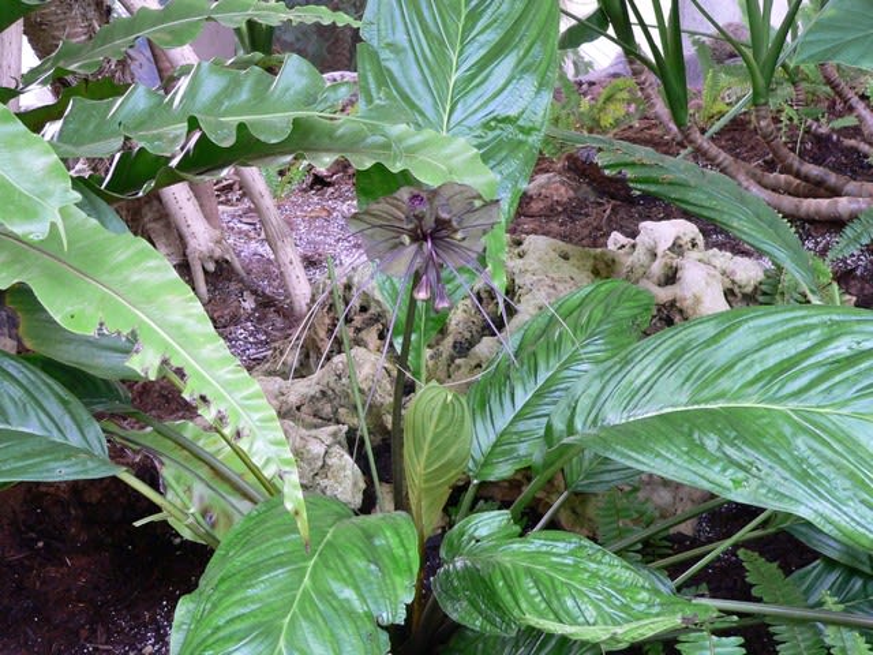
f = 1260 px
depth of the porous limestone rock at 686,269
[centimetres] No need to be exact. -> 214 centimetres.
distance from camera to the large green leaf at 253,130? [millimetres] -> 1531 millimetres.
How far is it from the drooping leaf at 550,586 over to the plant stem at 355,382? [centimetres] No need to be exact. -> 50 centimetres.
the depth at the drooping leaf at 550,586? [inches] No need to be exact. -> 58 inches.
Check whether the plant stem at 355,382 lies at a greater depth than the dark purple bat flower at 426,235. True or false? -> True.
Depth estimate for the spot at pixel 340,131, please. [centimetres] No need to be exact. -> 159 centimetres.
